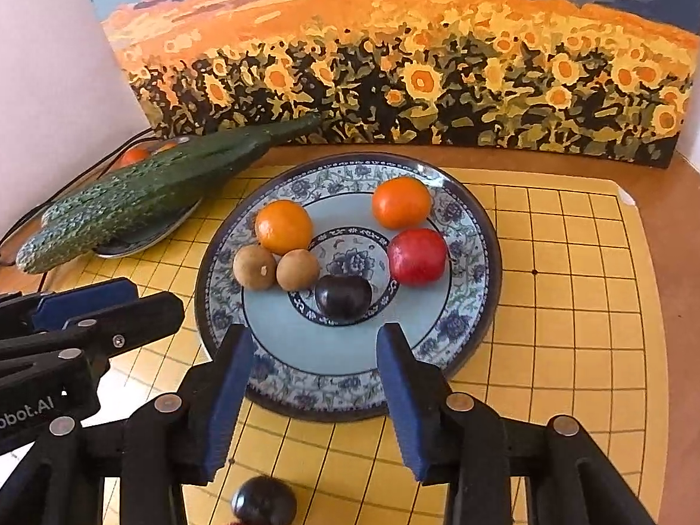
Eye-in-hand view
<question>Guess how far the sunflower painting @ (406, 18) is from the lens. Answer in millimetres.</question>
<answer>The sunflower painting @ (406, 18) has a depth from the camera of 202 mm.</answer>
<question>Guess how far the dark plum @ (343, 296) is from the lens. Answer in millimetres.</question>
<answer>The dark plum @ (343, 296) has a depth from the camera of 181 mm.</answer>
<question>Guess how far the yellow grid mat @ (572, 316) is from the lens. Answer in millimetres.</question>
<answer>The yellow grid mat @ (572, 316) has a depth from the camera of 160 mm.</answer>
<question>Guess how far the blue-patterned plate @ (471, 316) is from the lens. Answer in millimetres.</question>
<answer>The blue-patterned plate @ (471, 316) has a depth from the camera of 168 mm.</answer>
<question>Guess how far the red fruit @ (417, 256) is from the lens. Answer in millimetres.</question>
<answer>The red fruit @ (417, 256) has a depth from the camera of 176 mm.</answer>
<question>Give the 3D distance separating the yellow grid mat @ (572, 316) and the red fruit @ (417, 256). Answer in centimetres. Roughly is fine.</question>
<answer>Between the yellow grid mat @ (572, 316) and the red fruit @ (417, 256), the distance is 10 cm.</answer>
